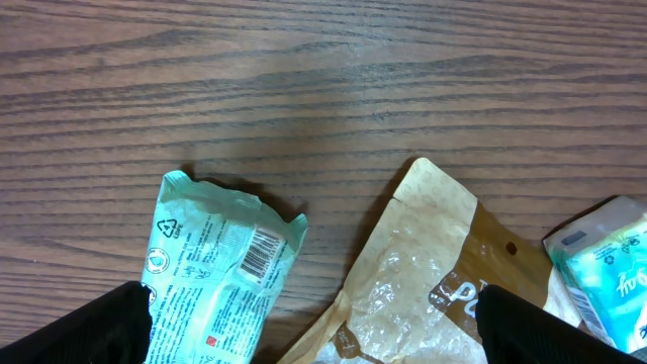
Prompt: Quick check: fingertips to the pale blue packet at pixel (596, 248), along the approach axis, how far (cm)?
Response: About 6.7 cm, forward only.

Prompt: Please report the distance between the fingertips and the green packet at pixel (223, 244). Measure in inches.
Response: I estimate 3.4 in.

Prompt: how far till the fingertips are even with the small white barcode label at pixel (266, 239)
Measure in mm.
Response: 69 mm in the pointing direction.

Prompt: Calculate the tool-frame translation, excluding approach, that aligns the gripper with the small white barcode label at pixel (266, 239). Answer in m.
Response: The gripper should go 0.028 m to the left and 0.026 m down.

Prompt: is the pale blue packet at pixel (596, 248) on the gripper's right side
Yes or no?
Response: Yes

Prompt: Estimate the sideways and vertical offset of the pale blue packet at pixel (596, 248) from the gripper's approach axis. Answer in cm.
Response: To line the gripper up with the pale blue packet at pixel (596, 248) in its own frame, it should move 14.2 cm to the right and 3.0 cm down.

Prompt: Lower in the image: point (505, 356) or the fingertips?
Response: In the image, point (505, 356) appears lower than the fingertips.

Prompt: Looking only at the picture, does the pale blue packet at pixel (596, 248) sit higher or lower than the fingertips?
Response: The pale blue packet at pixel (596, 248) is higher in the picture.

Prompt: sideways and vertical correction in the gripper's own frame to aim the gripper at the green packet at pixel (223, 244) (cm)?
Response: The alignment correction needed for the green packet at pixel (223, 244) in the gripper's own frame is 4.9 cm to the left and 2.7 cm down.

